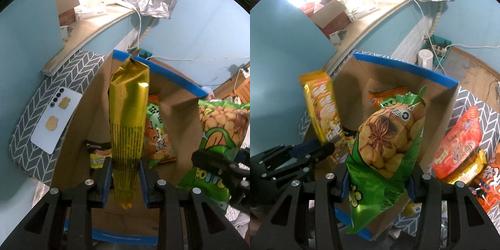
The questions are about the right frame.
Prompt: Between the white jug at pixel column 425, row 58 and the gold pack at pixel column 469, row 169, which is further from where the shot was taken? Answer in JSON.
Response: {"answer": "white jug"}

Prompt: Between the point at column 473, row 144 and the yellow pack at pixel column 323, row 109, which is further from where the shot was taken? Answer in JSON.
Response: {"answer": "point at column 473, row 144"}

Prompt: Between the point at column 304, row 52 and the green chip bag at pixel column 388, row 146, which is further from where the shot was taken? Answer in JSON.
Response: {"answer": "point at column 304, row 52"}

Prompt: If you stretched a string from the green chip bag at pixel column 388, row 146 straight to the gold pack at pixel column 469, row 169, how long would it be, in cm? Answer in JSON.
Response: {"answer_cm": 21}

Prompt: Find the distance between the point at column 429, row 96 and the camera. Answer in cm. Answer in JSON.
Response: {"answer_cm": 23}

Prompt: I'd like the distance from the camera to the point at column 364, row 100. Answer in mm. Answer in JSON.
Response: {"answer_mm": 314}

